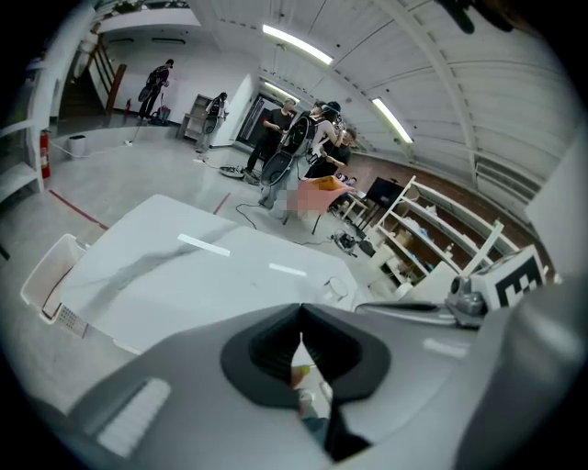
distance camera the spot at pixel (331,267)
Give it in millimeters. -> 673 mm
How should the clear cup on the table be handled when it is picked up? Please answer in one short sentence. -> Grip the clear cup gently by its sides and keep it upright.
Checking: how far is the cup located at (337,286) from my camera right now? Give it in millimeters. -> 408 mm
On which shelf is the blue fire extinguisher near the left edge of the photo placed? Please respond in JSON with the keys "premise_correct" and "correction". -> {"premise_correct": false, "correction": "The fire extinguisher near the left edge is red, not blue."}
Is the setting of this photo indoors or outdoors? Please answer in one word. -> Indoors
